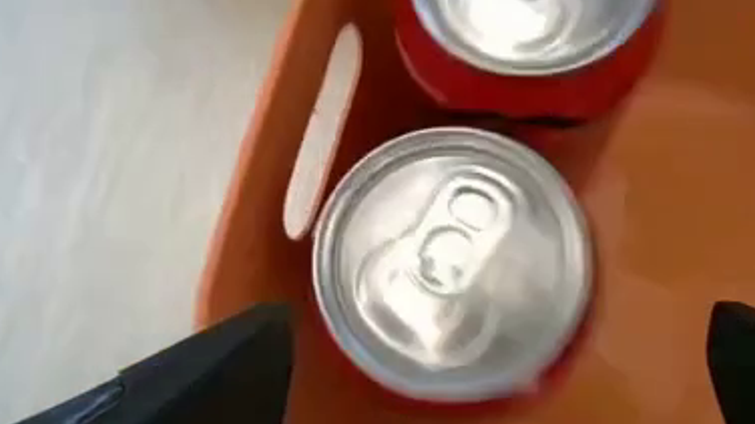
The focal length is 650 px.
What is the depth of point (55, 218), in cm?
27.9
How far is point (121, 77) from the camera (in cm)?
29.4
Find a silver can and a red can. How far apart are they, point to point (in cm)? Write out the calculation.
Silver can: at (452, 272), depth ≈ 13.0 cm
Red can: at (529, 5), depth ≈ 14.4 cm
Difference across the image ≈ 6.1 cm
Depth difference = 14.4 − 13.0 = 1.4 cm
Straight-line distance = √(difference across the image² + depth difference²) = √(6.1² + 1.4²) = 6.3 cm
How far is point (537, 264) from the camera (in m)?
0.129
